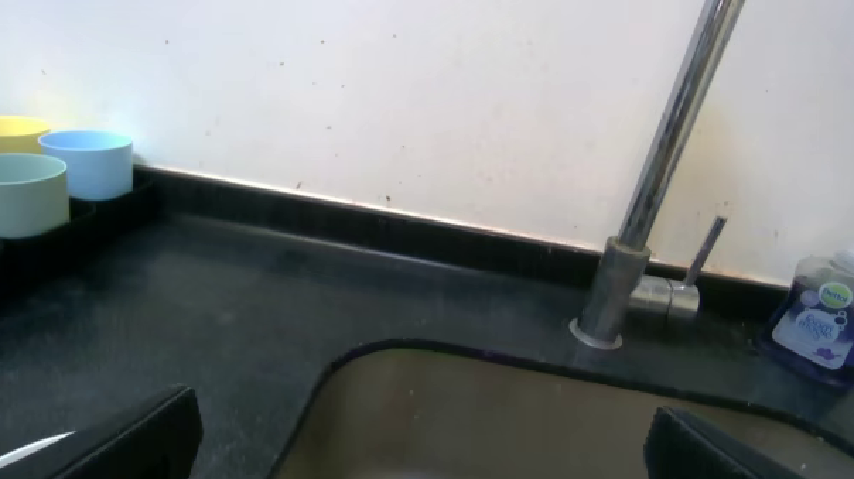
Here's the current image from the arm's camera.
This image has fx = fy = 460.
### Imagine showing someone this image flipped left-to-right; which object would they see farther right, the pale green cup or the faucet? Format: JSON
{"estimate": "the pale green cup"}

### If we want the pale green cup and the faucet less likely to touch, which way should the pale green cup be nudged sideways in the picture, left or right? Format: JSON
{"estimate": "left"}

